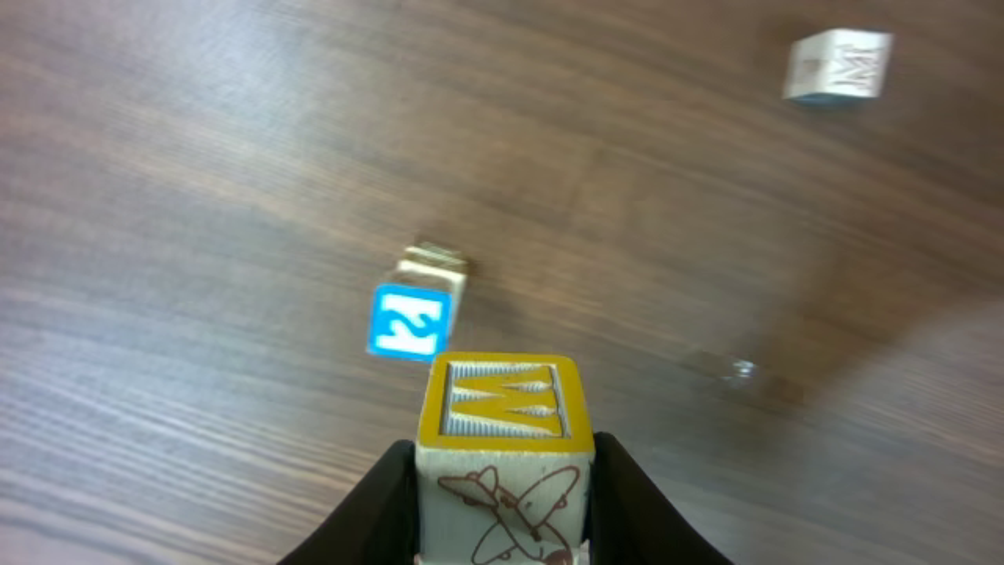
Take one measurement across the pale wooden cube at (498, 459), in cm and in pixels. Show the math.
Physical size ≈ 2.9 cm
Endpoints: (416, 459), (592, 459)
Size in the image = 592 - 416 = 176 px
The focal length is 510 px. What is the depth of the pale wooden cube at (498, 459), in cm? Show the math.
Depth = focal length * physical size / size in the image = 510 * 2.9 / 176 = 8.4 cm
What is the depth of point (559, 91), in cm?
27.4
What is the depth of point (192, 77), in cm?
25.9
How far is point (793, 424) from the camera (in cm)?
33.1
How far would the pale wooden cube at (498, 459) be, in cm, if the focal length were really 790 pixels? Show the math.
Depth = focal length * physical size / size in the image = 790 * 2.9 / 176 = 13.0 cm
